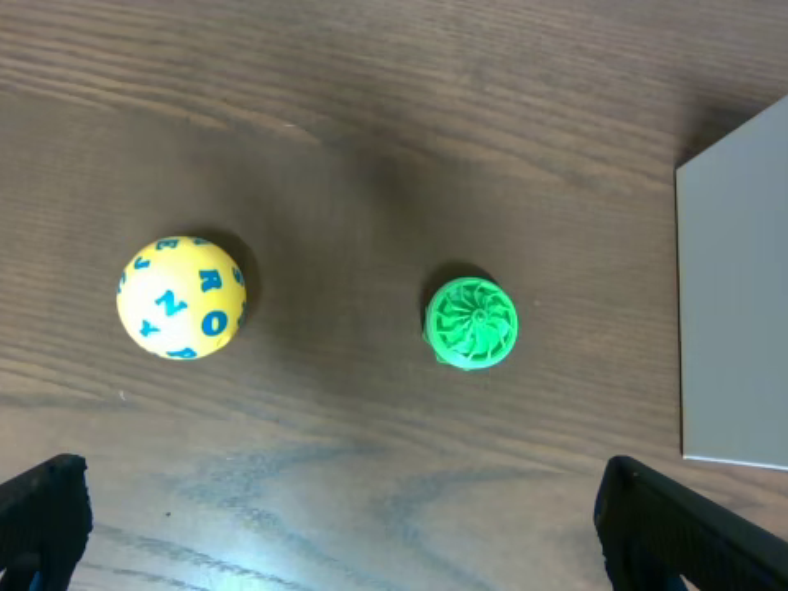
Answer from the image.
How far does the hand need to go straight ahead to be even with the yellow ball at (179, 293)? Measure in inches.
6.3

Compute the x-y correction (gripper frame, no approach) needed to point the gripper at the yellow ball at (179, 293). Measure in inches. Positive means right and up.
-2.9, -1.5

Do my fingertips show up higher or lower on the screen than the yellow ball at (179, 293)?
lower

